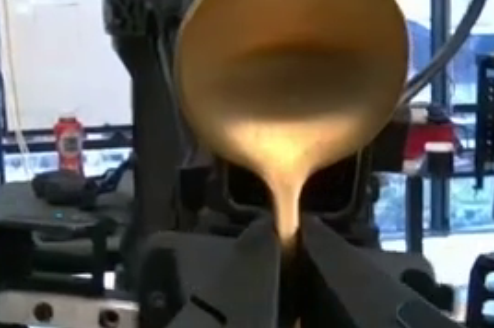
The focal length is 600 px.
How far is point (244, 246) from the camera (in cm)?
9.3
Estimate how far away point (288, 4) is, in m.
0.115
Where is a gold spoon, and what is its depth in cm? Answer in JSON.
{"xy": [290, 56], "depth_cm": 11.8}
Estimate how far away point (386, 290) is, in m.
0.077
